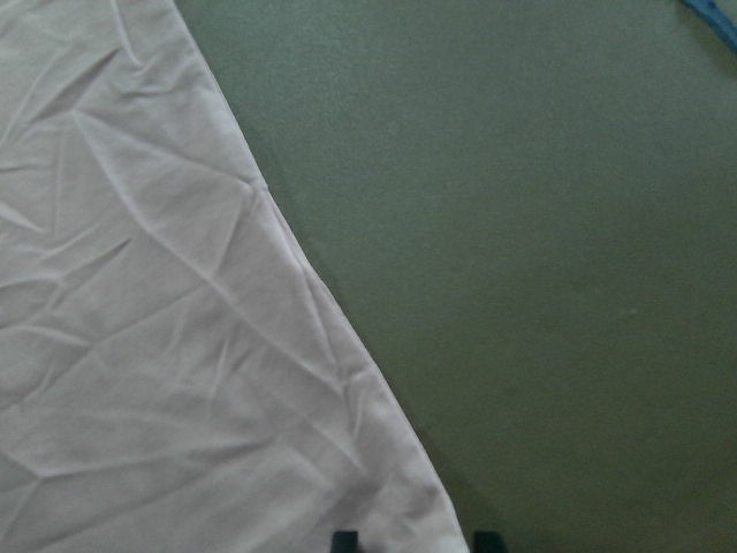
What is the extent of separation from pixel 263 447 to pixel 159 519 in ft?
0.113

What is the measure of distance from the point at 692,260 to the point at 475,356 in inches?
2.95

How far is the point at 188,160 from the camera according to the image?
0.181 metres

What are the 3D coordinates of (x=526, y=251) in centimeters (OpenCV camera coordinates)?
(5.0, -0.7, 16.8)

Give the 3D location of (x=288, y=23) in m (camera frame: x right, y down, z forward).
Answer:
(-0.030, -0.092, 0.195)

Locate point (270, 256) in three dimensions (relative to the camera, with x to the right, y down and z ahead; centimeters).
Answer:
(-3.2, -0.6, 17.0)

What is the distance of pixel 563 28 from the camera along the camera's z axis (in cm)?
19.0

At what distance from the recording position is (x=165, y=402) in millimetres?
159

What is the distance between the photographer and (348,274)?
16.9 centimetres

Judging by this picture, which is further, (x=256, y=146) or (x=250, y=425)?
(x=256, y=146)

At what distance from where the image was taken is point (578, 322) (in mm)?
162

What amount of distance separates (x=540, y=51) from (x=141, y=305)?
0.527ft

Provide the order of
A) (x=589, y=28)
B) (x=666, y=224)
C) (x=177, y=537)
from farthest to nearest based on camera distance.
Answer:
(x=589, y=28), (x=666, y=224), (x=177, y=537)

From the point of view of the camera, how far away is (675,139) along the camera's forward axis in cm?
17.7

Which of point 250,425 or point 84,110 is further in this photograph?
point 84,110

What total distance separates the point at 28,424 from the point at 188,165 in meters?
0.094

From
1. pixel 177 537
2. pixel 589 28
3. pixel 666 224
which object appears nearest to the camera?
pixel 177 537

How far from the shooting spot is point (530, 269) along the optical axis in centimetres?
16.7

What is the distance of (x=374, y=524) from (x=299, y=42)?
0.163 m

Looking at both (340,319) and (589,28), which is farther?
(589,28)

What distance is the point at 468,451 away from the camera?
0.502ft

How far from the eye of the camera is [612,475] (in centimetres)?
15.0

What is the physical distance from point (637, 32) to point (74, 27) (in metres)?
0.205
